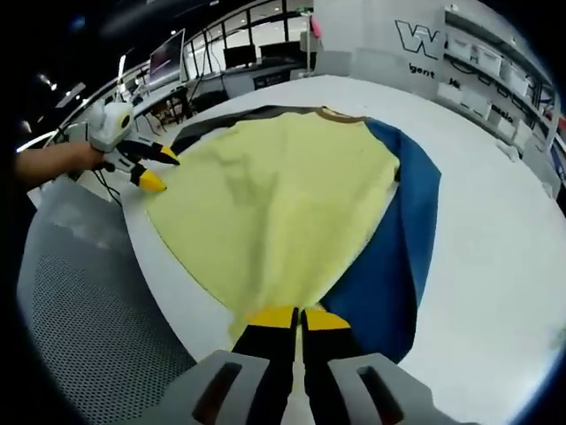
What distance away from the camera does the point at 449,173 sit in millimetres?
231

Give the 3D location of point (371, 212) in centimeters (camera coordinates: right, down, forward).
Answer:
(8.1, -0.9, 18.1)

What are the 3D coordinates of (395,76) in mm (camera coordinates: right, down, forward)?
(815, -1153, 985)

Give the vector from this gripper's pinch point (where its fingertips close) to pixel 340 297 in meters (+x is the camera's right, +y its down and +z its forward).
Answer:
(0.025, 0.004, 0.007)

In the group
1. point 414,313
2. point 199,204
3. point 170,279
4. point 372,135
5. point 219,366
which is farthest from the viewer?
point 372,135

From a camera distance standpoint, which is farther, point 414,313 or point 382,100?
point 382,100

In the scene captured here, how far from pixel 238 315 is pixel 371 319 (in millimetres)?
104

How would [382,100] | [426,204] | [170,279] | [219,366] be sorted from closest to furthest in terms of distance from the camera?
[219,366] < [170,279] < [426,204] < [382,100]

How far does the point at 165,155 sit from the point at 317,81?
81.3cm

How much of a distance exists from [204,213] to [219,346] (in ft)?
0.48

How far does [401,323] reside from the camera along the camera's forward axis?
0.11 m

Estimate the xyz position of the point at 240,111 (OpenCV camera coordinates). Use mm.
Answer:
(-149, -314, 452)

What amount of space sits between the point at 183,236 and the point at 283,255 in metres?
0.12

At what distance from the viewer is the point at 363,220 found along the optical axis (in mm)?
177

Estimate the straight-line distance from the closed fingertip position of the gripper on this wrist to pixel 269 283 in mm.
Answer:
36

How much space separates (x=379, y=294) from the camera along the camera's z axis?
133 mm

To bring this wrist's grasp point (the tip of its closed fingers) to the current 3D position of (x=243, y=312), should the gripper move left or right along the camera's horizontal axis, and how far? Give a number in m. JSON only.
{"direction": "left", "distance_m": 0.051}

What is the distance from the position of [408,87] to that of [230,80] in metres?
2.02

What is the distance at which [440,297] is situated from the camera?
121mm

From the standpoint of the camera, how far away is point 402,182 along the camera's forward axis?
0.20m

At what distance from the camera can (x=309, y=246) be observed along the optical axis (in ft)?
0.55

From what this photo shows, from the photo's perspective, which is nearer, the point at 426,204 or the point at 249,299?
the point at 249,299

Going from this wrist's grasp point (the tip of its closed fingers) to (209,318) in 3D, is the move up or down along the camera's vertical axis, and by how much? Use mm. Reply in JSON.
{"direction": "down", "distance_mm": 26}

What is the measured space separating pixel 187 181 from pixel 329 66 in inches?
99.23

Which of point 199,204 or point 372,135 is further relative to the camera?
point 372,135

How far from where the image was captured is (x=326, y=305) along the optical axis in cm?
13.2

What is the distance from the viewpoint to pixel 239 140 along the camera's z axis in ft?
1.01
